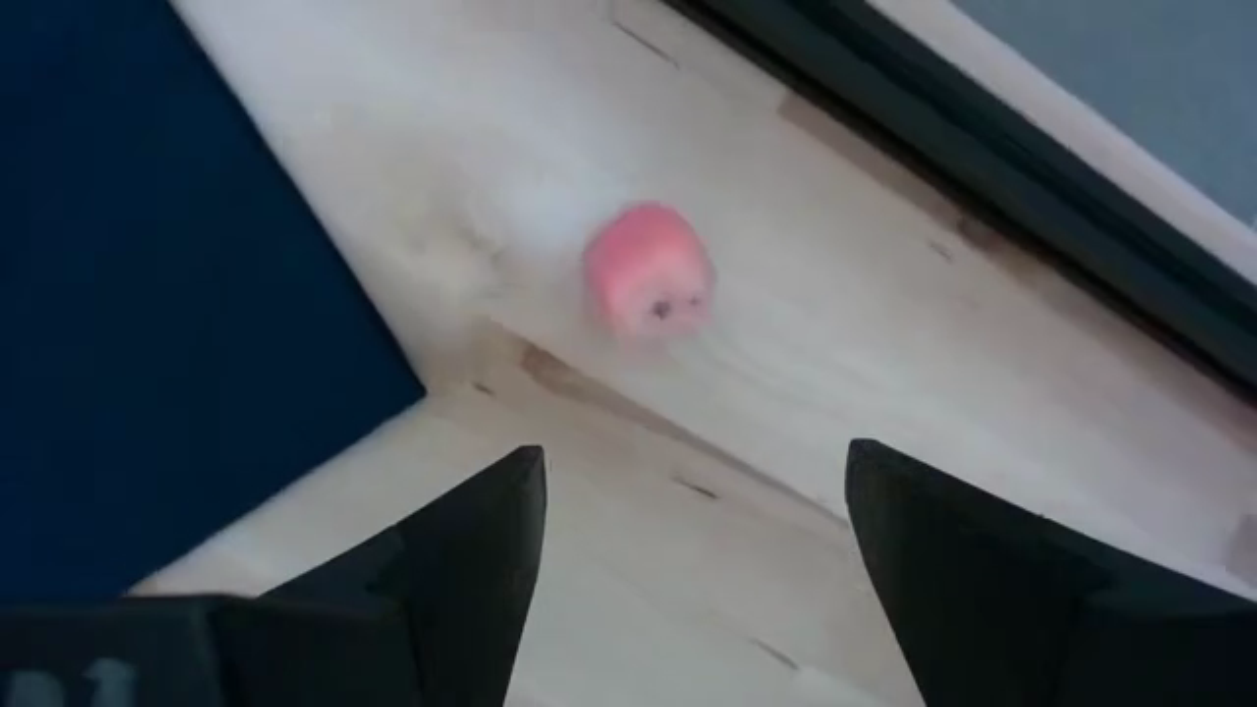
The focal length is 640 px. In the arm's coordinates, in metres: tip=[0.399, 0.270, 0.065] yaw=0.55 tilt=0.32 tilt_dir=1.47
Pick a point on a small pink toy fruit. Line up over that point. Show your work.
Small pink toy fruit: pixel (649, 264)
Where the gripper would land: (623, 406)
Error right in the image ≈ 0.001 m
Error up in the image ≈ 0.037 m
Image right, in the arm's axes = (cos(yaw), sin(yaw)) = (cos(0.55), sin(0.55)) = (0.853, 0.523)
Image up, in the arm's axes = (-sin(yaw), cos(yaw)) = (-0.523, 0.853)
Move = error right × image right + error up × image up = 0.001 × (0.853, 0.523) + 0.037 × (-0.523, 0.853) = (-0.018, 0.032) m
New position = tip + move = (0.399, 0.270) + (-0.018, 0.032) = (0.381, 0.302) m
Length of the move = √((-0.018)² + 0.032²) = 0.037 m
Lined up before moving (within 0.02 m)? 0.037 ≥ 0.02, so no
